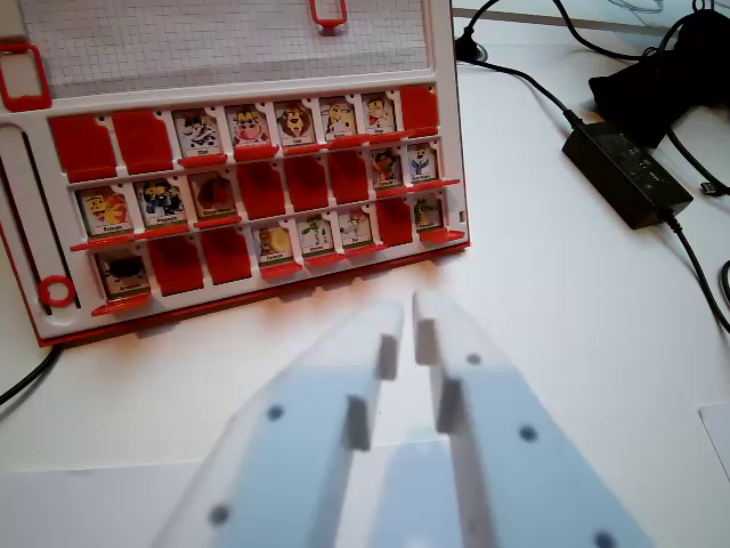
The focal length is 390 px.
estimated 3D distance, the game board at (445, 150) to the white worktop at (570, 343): 176 mm
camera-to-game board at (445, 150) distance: 307 mm
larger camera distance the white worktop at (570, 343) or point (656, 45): point (656, 45)
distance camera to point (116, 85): 234 mm
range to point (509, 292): 320 mm
